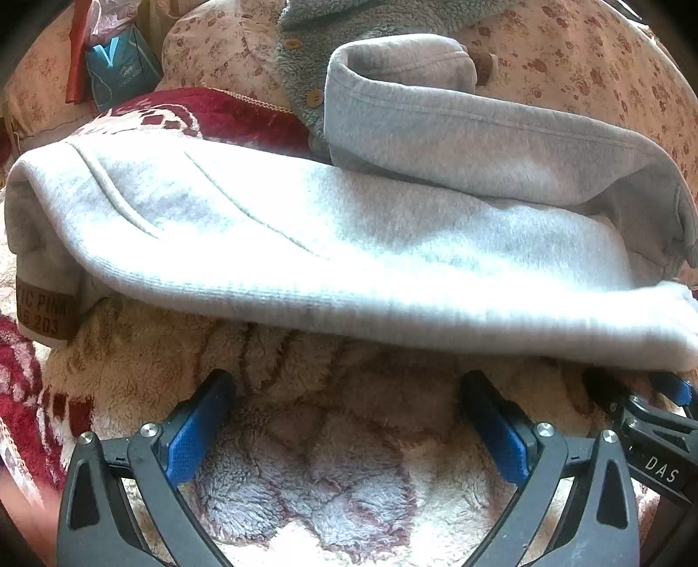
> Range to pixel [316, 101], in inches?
About 10.7 in from the camera.
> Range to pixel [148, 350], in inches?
About 4.4 in from the camera.
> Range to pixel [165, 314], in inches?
About 5.0 in from the camera.
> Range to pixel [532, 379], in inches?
About 4.2 in from the camera.
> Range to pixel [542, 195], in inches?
About 7.3 in from the camera.
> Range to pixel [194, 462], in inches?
About 2.6 in from the camera.
